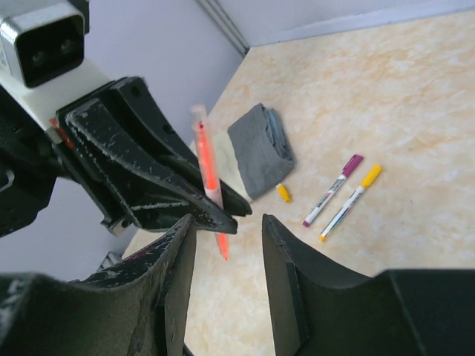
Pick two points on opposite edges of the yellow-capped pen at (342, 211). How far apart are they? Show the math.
True size: about 13.9 cm
Edge pixels: (320, 240), (380, 165)
Apparent size = sqrt((380 - 320)^2 + (240 - 165)^2) = 96 px
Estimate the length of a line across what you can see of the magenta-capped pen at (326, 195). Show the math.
True size: about 13.8 cm
Edge pixels: (303, 224), (360, 155)
Apparent size = sqrt((360 - 303)^2 + (224 - 155)^2) = 89 px
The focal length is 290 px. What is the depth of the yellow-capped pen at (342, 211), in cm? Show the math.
Depth = focal length * true size / apparent size = 290 * 13.9 / 96 = 42.0 cm
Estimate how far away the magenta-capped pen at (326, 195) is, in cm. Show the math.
Depth = focal length * true size / apparent size = 290 * 13.8 / 89 = 45.0 cm
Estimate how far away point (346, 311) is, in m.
0.048
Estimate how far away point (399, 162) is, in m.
0.415
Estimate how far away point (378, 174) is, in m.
0.426
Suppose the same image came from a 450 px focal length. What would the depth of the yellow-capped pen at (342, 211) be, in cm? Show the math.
Depth = focal length * true size / apparent size = 450 * 13.9 / 96 = 65.2 cm
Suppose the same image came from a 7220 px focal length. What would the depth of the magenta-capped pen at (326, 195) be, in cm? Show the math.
Depth = focal length * true size / apparent size = 7220 * 13.8 / 89 = 1119.5 cm
